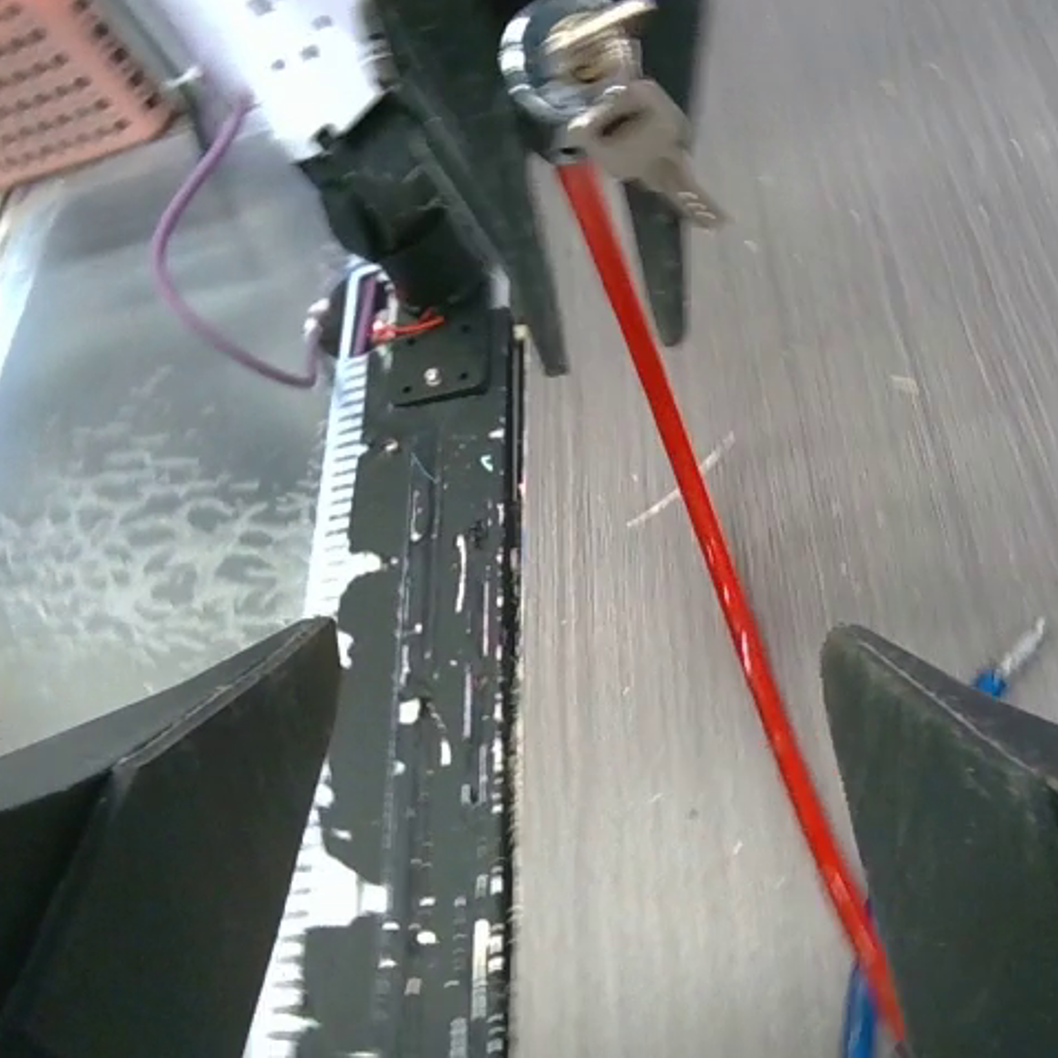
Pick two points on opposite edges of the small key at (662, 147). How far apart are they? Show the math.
True size ≈ 1.6 cm
Edge pixels: (640, 181), (684, 115)
Apparent size = √((684 - 640)² + (181 - 115)²) = 79 px
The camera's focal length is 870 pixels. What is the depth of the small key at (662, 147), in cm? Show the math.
Depth = focal length · true size / apparent size = 870 · 1.6 / 79 = 17.6 cm
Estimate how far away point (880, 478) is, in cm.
45.5
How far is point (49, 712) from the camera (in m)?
0.543
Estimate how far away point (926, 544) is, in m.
0.431
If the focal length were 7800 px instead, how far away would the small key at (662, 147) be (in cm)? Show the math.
Depth = focal length · true size / apparent size = 7800 · 1.6 / 79 = 158.0 cm
